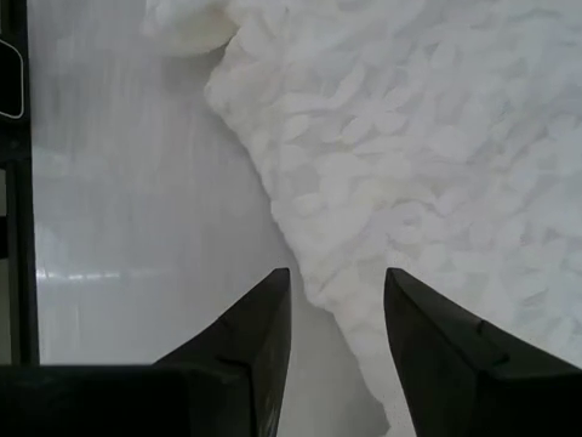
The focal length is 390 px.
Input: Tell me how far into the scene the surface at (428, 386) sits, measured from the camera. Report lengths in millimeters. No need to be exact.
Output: Roughly 76 millimetres.
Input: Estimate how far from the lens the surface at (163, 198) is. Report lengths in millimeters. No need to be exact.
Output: Roughly 220 millimetres.
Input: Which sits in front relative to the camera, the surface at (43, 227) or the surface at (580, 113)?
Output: The surface at (580, 113).
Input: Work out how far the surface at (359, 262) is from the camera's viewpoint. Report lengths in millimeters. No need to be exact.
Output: Roughly 197 millimetres.
